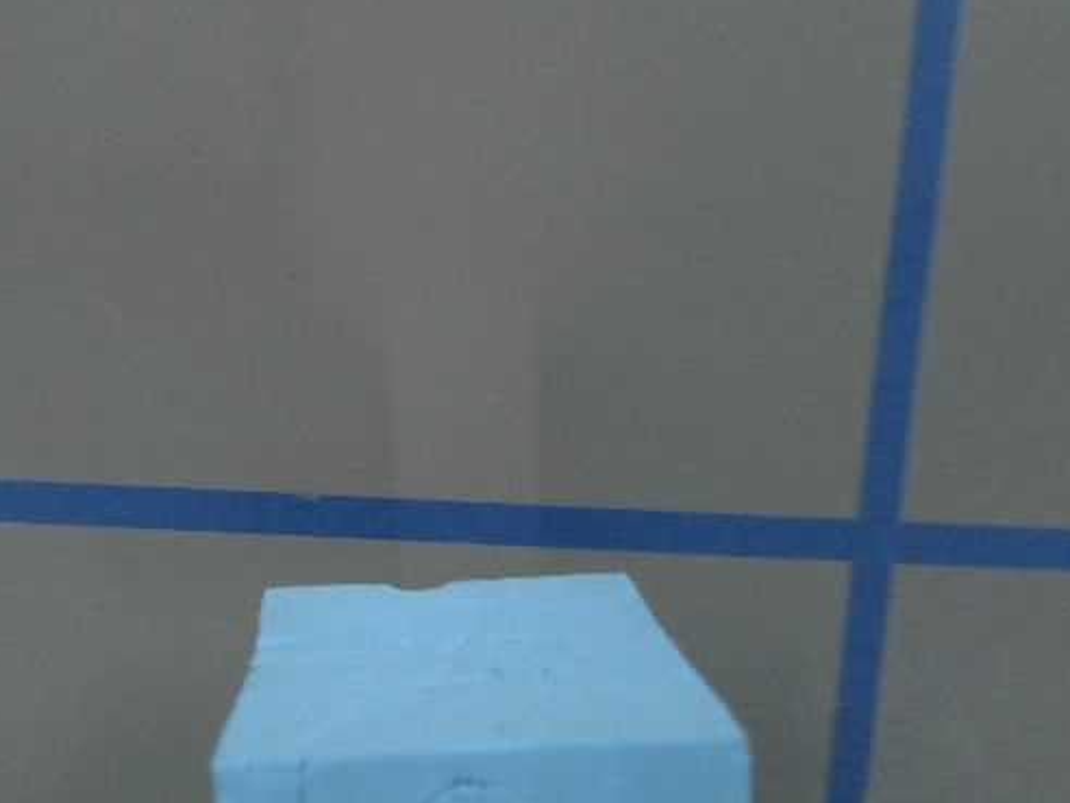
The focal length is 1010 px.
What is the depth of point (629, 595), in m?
0.17
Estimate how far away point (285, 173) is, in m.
0.23
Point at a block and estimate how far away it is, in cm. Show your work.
Position in the image: (475, 730)
Opposite edges: (229, 717), (733, 717)
Span in pixels = 733 - 229 = 504 px
True span ~ 6.4 cm
Depth = focal length * true span / span in pixels = 1010 * 6.4 / 504 = 12.8 cm
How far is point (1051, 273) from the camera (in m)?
0.23
